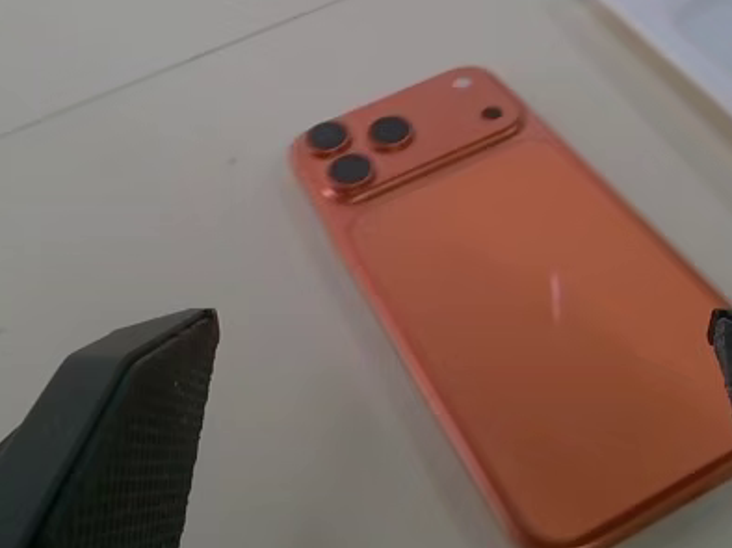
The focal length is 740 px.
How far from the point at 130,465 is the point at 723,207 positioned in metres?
0.177

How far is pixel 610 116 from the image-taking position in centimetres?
23.0

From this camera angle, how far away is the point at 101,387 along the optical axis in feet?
0.237

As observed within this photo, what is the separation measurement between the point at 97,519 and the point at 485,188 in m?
0.167

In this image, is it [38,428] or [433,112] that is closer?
[38,428]

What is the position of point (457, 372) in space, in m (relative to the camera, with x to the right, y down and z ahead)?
(0.022, 0.024, 0.175)

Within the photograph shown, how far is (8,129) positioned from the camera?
0.961 ft

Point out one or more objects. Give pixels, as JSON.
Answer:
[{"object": "phone", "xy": [519, 296]}]

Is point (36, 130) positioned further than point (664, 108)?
Yes

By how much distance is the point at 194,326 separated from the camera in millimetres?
97

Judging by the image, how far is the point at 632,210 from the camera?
0.197 meters

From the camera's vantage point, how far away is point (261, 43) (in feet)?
0.977

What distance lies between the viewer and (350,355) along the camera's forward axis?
0.189 m

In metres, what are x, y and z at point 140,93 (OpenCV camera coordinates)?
(-0.088, -0.071, 0.291)

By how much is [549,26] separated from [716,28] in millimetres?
58

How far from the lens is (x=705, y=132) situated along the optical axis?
216mm

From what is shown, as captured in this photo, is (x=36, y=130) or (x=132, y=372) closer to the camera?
(x=132, y=372)

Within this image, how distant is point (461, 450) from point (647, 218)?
8.8 centimetres
